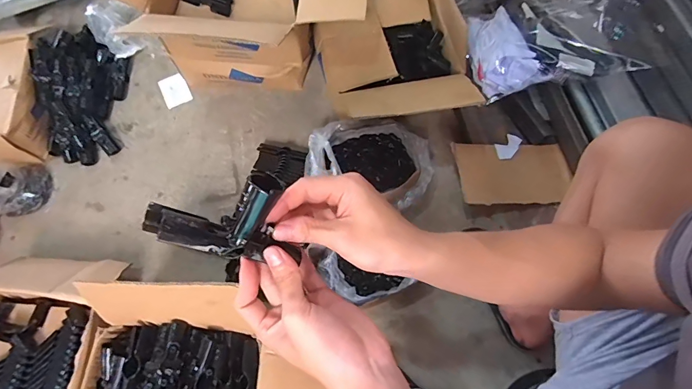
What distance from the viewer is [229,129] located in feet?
3.227

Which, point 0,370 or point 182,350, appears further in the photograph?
point 0,370

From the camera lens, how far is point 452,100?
750mm

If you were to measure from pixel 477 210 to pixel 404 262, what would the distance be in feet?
1.943

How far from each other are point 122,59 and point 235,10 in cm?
37.9

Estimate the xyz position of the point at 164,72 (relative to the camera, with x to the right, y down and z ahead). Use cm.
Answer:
(-48.6, -32.8, 104.5)

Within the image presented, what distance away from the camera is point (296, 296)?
315 millimetres

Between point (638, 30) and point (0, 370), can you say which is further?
point (638, 30)

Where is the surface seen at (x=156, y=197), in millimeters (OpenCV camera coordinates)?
(-442, 8, 914)

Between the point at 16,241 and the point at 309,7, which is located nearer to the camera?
the point at 309,7

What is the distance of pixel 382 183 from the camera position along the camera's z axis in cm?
87.5

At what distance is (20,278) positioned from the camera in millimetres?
741

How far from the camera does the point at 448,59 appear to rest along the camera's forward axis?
2.955 feet

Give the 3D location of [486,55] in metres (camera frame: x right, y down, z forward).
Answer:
(0.312, -0.311, 0.880)

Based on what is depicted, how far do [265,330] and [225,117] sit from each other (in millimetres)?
761

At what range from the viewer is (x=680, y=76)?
0.860 m

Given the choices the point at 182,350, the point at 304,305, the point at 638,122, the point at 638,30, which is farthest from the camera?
the point at 638,30

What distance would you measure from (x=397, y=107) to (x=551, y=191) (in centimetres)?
39.3

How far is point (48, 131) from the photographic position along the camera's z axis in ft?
3.044

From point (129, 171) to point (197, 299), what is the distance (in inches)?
19.56

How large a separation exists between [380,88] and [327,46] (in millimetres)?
164

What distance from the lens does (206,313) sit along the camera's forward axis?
633 millimetres

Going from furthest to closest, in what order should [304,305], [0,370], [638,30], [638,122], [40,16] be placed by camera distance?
[40,16]
[638,30]
[0,370]
[638,122]
[304,305]
